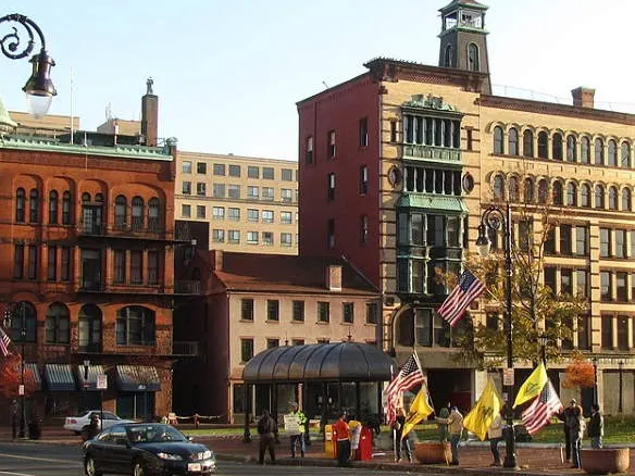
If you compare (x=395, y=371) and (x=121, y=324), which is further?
(x=121, y=324)

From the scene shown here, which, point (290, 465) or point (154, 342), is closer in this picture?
point (290, 465)

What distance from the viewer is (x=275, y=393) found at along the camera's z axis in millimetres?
69799

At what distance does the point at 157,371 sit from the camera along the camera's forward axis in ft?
254

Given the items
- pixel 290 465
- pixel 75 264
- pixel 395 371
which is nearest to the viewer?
pixel 290 465

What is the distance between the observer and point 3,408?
7487cm

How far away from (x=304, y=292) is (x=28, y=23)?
182 feet

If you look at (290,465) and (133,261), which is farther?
(133,261)

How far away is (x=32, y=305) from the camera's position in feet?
249

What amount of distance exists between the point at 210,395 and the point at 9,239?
15.2 meters

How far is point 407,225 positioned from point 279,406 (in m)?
13.8

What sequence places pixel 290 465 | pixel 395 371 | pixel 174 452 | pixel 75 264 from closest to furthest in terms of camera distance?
pixel 174 452 < pixel 290 465 < pixel 395 371 < pixel 75 264

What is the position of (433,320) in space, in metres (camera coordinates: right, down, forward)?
(7.04, 4.99, 76.91)

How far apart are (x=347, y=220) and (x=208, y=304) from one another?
10058mm

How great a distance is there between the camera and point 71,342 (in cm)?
7633

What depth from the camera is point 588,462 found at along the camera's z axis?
30.9 m

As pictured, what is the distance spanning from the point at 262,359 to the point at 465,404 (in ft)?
88.0

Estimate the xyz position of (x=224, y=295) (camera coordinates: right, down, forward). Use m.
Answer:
(-5.47, 3.37, 75.37)

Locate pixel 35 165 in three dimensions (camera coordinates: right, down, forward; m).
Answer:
(-16.84, -4.32, 76.92)

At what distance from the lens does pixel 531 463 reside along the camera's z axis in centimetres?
3611

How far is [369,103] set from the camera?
76164 mm

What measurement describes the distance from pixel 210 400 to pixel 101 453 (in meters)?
46.7

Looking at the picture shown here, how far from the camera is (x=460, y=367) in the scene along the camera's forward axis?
7600 centimetres
